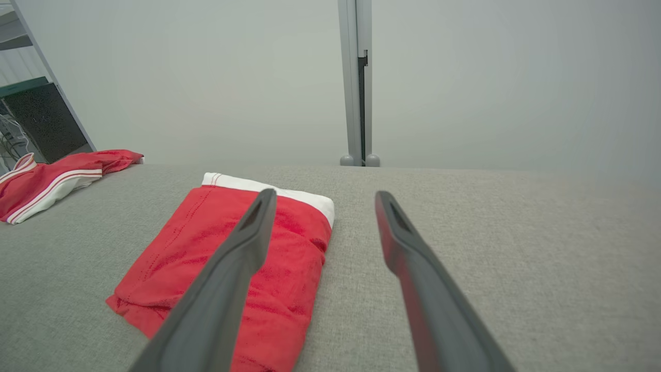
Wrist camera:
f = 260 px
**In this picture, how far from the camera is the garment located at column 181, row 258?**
Around 8.2 inches.

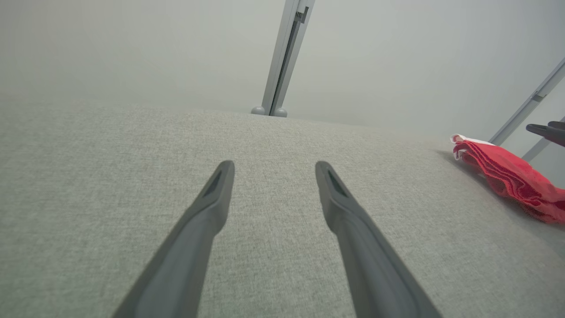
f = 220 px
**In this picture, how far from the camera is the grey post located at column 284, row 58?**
Around 22.6 inches.

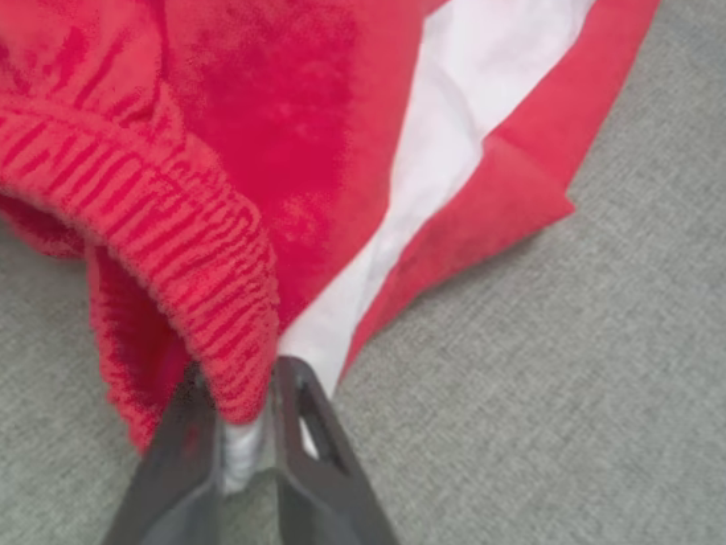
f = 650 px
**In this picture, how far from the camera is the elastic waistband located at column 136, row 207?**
Around 3.4 inches.

